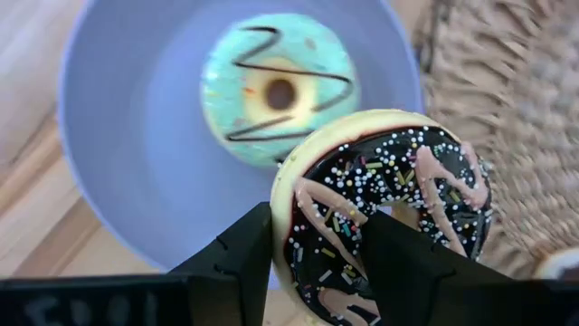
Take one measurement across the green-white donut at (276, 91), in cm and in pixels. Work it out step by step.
Actual size ≈ 7.9 cm
Edge pixels: (210, 126), (337, 38)
Size in the image = √((337 - 210)² + (126 - 38)²) = 155 px
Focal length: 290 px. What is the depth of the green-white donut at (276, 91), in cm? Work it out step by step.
Distance from the camera = focal length · actual size / size in the image = 290 · 7.9 / 155 = 14.8 cm
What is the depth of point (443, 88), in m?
0.176
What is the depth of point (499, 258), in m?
0.199
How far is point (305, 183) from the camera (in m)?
0.085
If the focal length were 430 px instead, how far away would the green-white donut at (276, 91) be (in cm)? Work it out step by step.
Distance from the camera = focal length · actual size / size in the image = 430 · 7.9 / 155 = 21.9 cm
